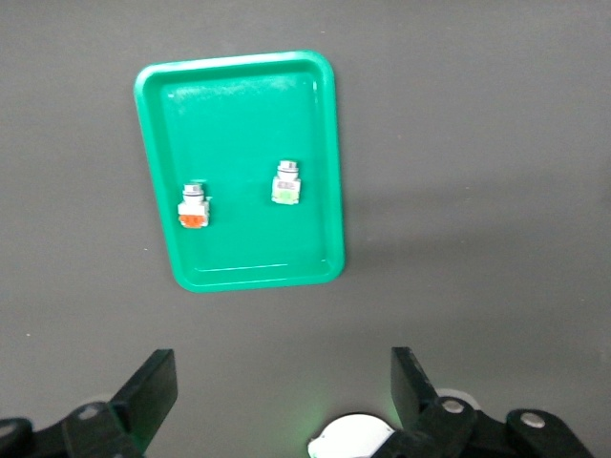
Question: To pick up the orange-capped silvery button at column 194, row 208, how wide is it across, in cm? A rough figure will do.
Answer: Around 4 cm across.

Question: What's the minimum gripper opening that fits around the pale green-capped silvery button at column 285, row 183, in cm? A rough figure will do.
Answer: Maybe 4 cm.

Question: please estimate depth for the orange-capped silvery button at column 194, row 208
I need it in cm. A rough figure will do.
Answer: 54 cm, roughly.

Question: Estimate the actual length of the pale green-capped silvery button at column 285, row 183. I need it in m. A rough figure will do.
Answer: Probably 0.06 m.

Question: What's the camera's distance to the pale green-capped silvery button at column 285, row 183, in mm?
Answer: 526 mm from the camera.

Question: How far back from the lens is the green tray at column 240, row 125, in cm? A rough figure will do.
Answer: It's about 53 cm away.

